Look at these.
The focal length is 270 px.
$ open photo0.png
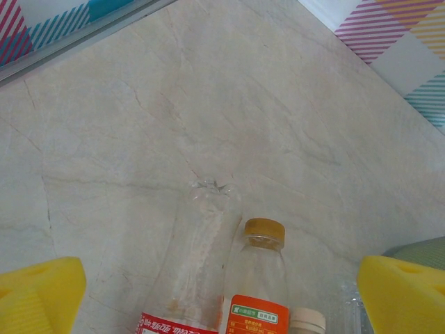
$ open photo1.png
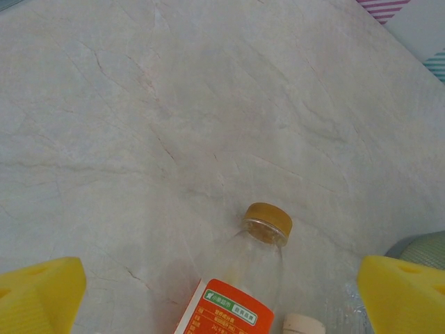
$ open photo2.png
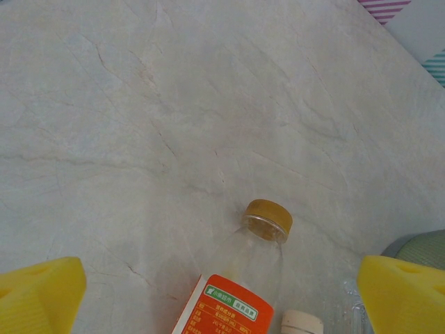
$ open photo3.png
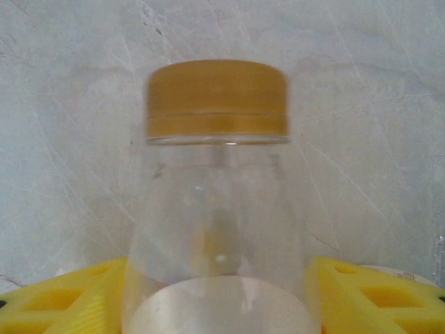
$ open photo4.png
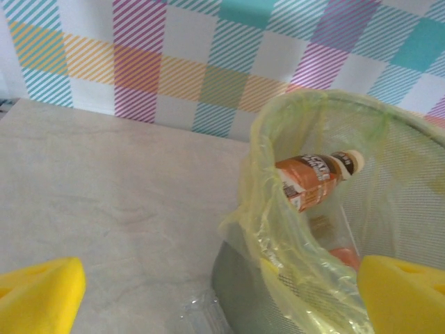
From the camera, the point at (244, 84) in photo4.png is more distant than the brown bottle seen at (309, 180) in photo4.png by 11.3in.
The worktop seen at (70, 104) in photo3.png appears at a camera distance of 3.8in.
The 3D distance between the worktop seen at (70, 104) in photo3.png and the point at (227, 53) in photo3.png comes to 2.4in.
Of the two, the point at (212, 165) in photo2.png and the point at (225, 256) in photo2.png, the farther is the point at (212, 165) in photo2.png.
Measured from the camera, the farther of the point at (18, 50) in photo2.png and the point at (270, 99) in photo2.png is the point at (270, 99) in photo2.png.
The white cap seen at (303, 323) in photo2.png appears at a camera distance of 8.4in.
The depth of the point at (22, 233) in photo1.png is 7.6in.
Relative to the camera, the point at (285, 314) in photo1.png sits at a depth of 9.2in.
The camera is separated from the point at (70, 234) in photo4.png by 16.2in.
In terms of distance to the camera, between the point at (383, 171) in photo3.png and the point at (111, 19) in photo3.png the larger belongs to the point at (383, 171) in photo3.png.
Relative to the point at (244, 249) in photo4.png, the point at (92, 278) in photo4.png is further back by 5.8in.
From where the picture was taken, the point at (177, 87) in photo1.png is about 10.6in away.
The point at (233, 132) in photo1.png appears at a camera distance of 10.8in.
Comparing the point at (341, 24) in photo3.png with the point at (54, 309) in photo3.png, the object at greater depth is the point at (341, 24) in photo3.png.
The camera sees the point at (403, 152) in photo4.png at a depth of 13.2in.
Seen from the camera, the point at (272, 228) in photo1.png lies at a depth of 8.4in.
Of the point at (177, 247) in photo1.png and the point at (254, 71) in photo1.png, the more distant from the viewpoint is the point at (254, 71) in photo1.png.
